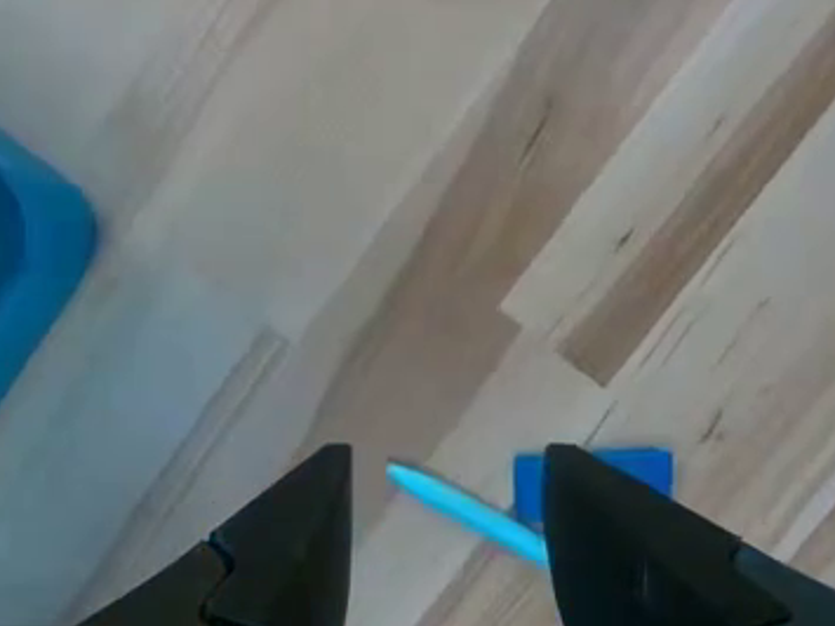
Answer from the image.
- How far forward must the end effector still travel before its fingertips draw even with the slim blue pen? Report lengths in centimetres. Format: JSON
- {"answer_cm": 12.2}
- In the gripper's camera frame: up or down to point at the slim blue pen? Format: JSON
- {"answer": "down"}
